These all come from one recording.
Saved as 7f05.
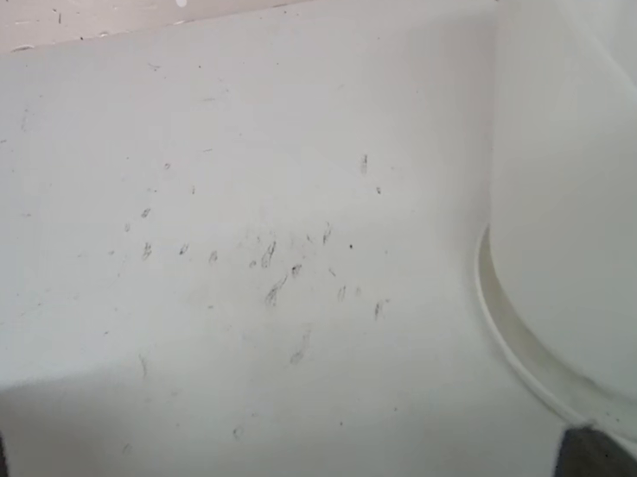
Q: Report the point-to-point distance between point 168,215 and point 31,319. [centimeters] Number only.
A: 7.6
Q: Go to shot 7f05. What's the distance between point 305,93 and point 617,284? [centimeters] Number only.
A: 22.8
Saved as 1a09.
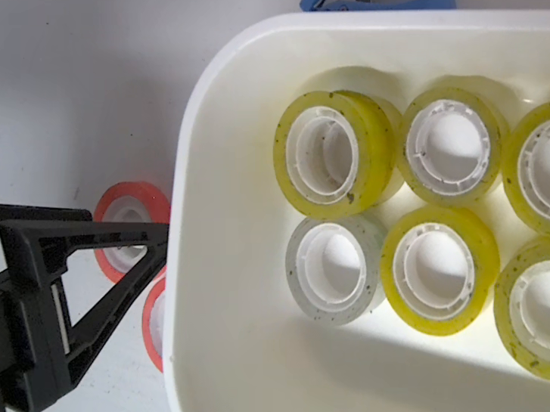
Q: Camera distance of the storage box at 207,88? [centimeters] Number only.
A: 20.5
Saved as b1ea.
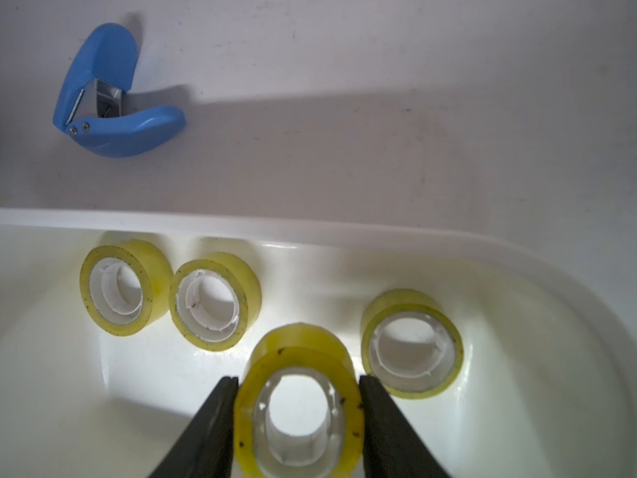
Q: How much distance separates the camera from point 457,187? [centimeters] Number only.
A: 12.9
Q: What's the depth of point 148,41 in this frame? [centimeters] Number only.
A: 13.6
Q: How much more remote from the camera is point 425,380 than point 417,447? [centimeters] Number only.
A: 6.4
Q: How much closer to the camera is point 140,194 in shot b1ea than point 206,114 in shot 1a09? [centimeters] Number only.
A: 6.0
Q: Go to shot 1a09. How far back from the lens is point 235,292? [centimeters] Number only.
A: 24.0
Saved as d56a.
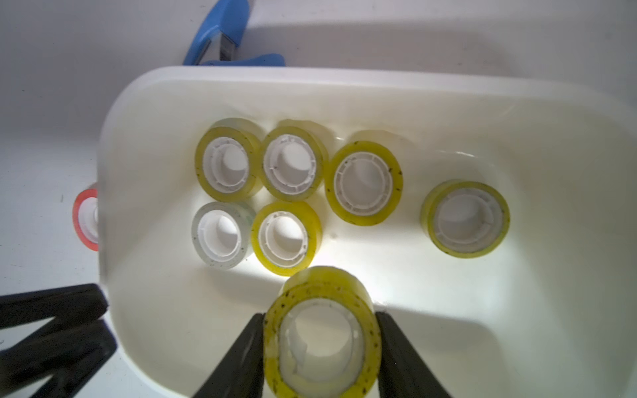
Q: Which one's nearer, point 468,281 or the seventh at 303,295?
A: seventh at 303,295
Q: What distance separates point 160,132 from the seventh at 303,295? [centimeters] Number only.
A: 13.4
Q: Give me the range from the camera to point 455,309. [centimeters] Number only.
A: 15.1
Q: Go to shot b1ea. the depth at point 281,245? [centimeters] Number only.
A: 14.2
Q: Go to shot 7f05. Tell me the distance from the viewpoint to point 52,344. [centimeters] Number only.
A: 24.4
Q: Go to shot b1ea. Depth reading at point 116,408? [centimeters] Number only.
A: 17.4
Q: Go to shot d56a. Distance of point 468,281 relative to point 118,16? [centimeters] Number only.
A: 32.9
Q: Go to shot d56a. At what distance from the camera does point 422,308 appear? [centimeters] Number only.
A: 15.6
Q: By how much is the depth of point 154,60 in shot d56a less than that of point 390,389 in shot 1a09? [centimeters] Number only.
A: 5.4
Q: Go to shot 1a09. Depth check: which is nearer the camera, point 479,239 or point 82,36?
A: point 479,239
